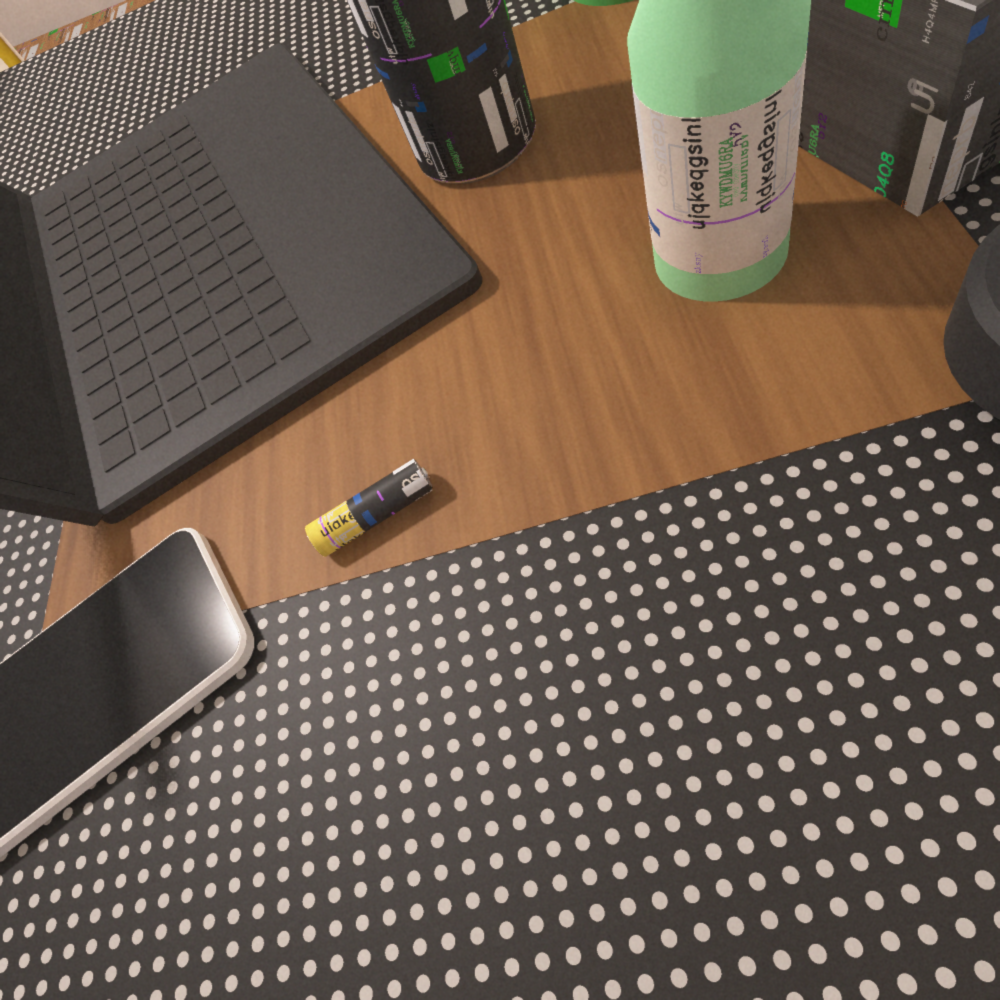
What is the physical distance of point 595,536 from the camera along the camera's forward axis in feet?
0.80

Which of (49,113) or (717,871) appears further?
(49,113)

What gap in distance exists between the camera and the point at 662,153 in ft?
0.76

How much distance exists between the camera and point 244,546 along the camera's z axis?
11.31 inches

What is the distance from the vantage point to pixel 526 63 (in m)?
0.40

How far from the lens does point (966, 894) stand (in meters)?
0.17

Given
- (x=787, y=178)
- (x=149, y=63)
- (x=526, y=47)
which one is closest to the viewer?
(x=787, y=178)

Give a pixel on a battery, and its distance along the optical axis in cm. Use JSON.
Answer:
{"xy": [369, 508], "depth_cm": 26.2}

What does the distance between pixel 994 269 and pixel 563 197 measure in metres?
0.19

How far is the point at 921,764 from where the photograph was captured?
186 millimetres

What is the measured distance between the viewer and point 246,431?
1.018 ft

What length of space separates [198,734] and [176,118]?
41.4cm

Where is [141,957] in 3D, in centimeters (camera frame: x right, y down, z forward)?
(-11.5, 14.7, 22.1)

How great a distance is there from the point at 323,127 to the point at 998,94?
0.33 m

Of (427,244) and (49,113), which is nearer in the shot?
(427,244)

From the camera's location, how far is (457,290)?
0.31m

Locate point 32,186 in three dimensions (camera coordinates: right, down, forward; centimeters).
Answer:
(-34.2, -22.9, 50.4)

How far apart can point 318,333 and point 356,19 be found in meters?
0.14
